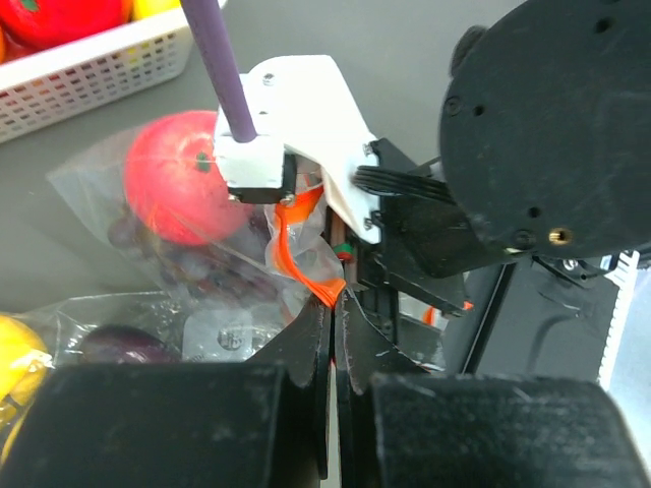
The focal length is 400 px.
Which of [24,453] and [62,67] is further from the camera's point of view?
[62,67]

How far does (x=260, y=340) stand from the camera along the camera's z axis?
317 millimetres

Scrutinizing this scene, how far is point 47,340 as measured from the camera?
10.71 inches

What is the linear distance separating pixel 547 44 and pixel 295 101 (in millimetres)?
83

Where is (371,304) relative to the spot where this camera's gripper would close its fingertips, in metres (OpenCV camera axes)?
(0.018, 0.008, 0.030)

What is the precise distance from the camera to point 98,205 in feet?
1.014

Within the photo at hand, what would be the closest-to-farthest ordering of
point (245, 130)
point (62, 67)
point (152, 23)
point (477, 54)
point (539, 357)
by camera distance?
point (477, 54), point (245, 130), point (62, 67), point (152, 23), point (539, 357)

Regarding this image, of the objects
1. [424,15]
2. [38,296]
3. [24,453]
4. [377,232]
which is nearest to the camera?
[24,453]

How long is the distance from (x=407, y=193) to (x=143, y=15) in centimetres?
23.6

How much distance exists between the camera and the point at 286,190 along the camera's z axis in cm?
14.2

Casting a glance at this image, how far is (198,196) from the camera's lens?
220mm

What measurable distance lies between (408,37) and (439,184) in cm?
34.4

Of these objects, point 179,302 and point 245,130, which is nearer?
point 245,130

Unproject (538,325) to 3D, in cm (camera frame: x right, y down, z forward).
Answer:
(19.9, 7.8, 37.7)

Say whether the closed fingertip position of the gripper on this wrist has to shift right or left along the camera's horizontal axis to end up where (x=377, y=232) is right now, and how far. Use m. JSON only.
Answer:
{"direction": "right", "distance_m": 0.019}

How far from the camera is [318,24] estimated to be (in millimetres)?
414

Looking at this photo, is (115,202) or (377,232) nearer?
(377,232)

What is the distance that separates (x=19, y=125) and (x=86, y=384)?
13.75 inches

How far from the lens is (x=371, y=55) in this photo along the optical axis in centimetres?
42.0

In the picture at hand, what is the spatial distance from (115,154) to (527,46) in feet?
1.057

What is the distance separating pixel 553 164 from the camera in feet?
0.293

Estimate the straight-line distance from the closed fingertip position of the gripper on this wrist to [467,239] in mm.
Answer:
64

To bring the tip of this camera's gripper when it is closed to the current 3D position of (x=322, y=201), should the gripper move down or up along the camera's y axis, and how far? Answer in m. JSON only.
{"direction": "up", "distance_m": 0.038}

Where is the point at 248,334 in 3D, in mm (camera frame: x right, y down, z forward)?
(-65, 72, 316)

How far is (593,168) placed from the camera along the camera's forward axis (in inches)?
3.34

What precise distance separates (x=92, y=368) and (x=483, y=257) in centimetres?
16.3

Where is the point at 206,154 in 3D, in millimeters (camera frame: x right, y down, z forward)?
(-67, -49, 216)
